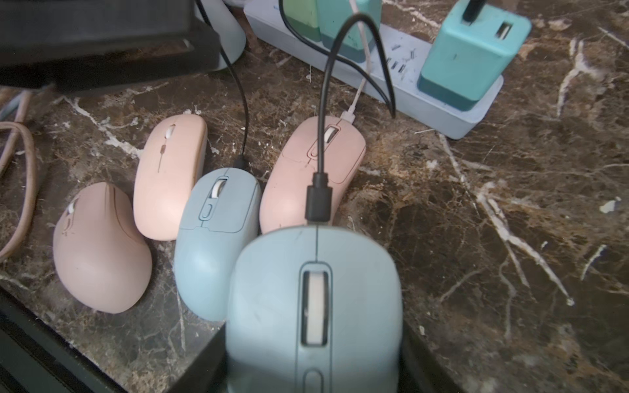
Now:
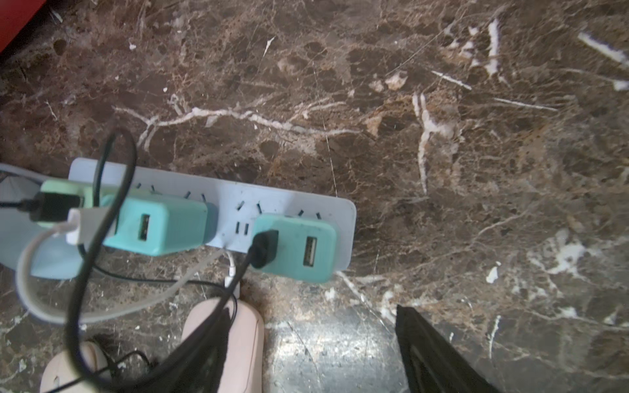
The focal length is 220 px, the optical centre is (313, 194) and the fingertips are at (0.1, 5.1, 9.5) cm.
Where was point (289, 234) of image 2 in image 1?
[489, 14]
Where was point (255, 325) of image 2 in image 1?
[361, 152]
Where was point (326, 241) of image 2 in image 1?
[518, 32]
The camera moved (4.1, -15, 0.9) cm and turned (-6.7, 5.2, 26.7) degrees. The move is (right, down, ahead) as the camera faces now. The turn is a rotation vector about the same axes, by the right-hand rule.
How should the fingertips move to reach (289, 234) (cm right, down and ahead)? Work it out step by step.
In image 1: (489, 14)
Lens distortion: small
Without the rotation = (489, 14) rotated by (6.7, -5.2, -26.7) degrees = (369, -85)
Shift in y = -85 − 234 = -319 px
Pixels from centre = -85 − 194 = -279 px
Depth = (focal length × move down − pixels from centre × move ahead) ÷ shift = (220 × (-15) − (-279) × 0.9) ÷ (-319) = (-3300 − (-251.1)) ÷ (-319) = -3048.9 ÷ (-319) = 9.6 cm
Right of the camera = (x − centre x) × depth ÷ focal length = (289 − 313) × 9.6 ÷ 220 = -1.0 cm
Down from the camera = (y − centre y) × depth ÷ focal length = (234 − 194) × 9.6 ÷ 220 = 1.7 cm
From the fingertips = (right, down, depth) − fingertips = (-1.0, 1.7, 9.6) − (0.1, 5.1, 9.5) = (-1.1, -3.4, 0.1) cm
Is that point where the fingertips would close? no
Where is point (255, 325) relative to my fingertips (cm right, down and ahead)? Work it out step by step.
In image 1: (361, 152)
Lens distortion: small
Without the rotation = (361, 152) rotated by (6.7, -5.2, -26.7) degrees = (312, 113)
Shift in y = 113 − 325 = -212 px
Pixels from centre = 113 − 194 = -81 px
Depth = (focal length × move down − pixels from centre × move ahead) ÷ shift = (220 × (-15) − (-81) × 0.9) ÷ (-212) = (-3300 − (-72.9)) ÷ (-212) = -3227.1 ÷ (-212) = 15.2 cm
Right of the camera ≈ -4.0 cm
Down from the camera ≈ 8.4 cm
From the fingertips = (right, down, depth) − fingertips = (-4.0, 8.4, 15.2) − (0.1, 5.1, 9.5) = (-4.1, 3.3, 5.7) cm
Is that point where the fingertips would close? no
